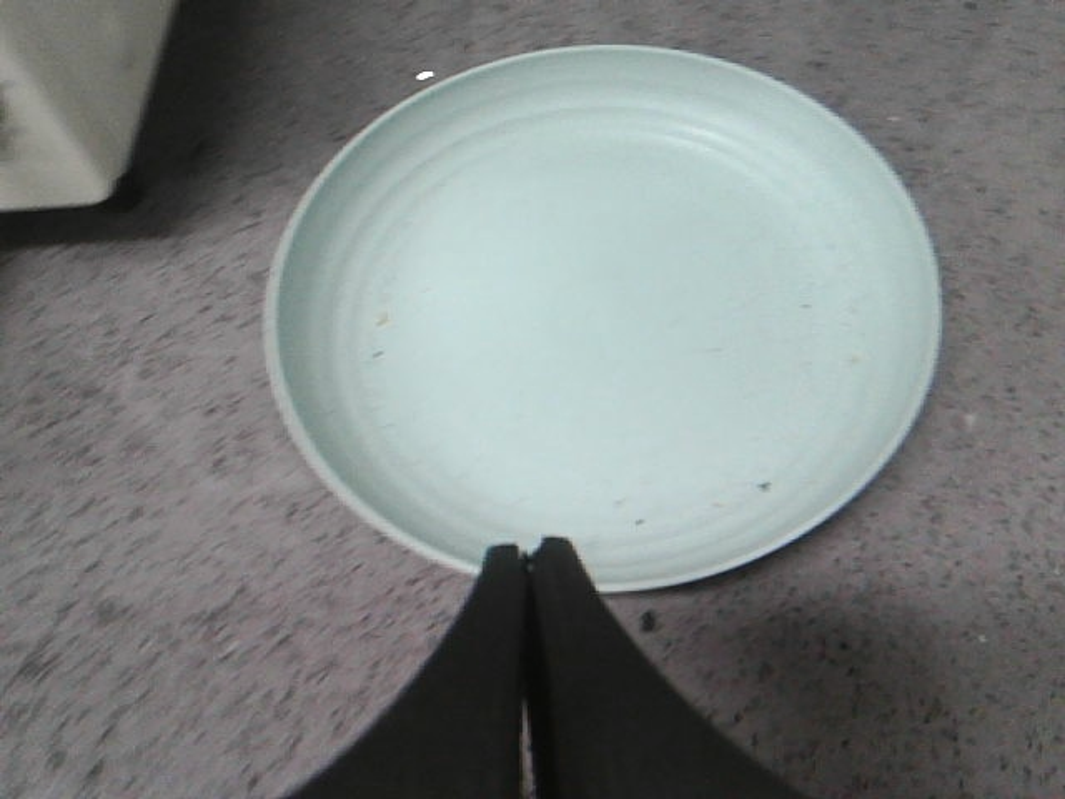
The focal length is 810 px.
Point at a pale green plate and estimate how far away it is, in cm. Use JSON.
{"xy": [604, 298], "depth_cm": 27.8}
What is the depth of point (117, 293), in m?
0.292
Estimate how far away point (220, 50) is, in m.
0.357
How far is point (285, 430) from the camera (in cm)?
26.3
